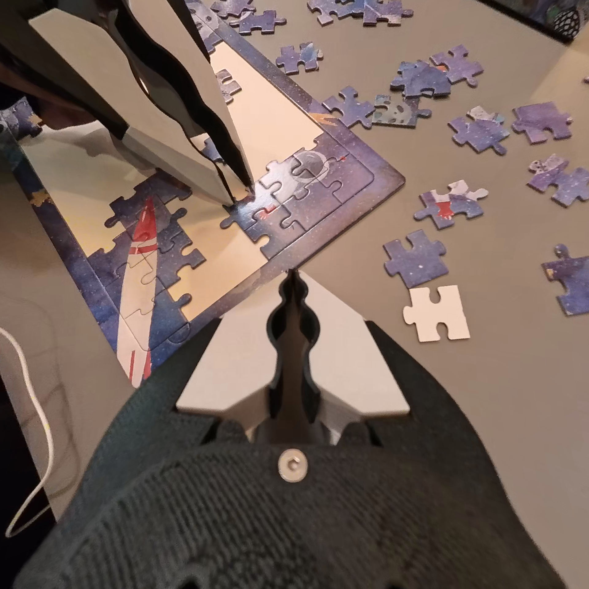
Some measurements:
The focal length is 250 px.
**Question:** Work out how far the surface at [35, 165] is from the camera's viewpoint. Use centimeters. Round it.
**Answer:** Estimated at 19 cm.

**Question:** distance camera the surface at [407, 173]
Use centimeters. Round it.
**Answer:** Its depth is about 17 cm.

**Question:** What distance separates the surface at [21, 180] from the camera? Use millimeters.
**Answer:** About 183 mm.

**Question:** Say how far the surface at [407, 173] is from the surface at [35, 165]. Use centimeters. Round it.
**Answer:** It comes to 27 cm.

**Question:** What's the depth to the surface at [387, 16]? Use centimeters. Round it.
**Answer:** About 20 cm from the camera.

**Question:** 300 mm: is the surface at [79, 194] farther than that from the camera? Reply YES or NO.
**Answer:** NO

